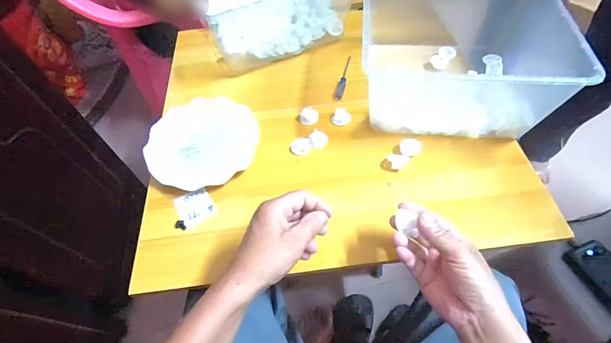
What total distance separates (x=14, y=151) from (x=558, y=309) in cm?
104.3

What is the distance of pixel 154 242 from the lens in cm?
45.3

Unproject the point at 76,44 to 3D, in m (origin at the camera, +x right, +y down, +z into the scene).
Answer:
(-0.970, -0.540, 1.363)

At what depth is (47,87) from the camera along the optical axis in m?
0.675

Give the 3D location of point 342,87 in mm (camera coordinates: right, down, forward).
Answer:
(70, -158, 605)

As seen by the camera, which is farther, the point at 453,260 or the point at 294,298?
the point at 294,298

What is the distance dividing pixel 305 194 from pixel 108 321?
71.0 centimetres

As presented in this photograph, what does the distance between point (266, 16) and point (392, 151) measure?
1.348ft

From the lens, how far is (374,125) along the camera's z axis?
0.547 meters

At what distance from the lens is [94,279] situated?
742 mm

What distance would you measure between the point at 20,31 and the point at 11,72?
606 mm

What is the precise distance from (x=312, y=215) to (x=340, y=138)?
0.699 ft

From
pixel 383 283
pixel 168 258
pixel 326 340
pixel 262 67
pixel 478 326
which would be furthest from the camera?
pixel 383 283

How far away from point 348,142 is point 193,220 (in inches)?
10.79

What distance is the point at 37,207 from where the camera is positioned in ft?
2.026

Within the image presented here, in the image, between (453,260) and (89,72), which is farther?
(89,72)

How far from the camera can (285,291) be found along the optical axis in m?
0.881

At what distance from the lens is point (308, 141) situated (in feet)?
1.760

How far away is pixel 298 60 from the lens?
65.7 cm

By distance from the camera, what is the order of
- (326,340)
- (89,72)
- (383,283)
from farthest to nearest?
(89,72) > (383,283) > (326,340)

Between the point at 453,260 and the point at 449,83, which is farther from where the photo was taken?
the point at 449,83

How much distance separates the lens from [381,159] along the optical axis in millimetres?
523

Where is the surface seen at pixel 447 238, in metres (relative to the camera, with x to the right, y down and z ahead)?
(0.149, 0.070, 0.337)
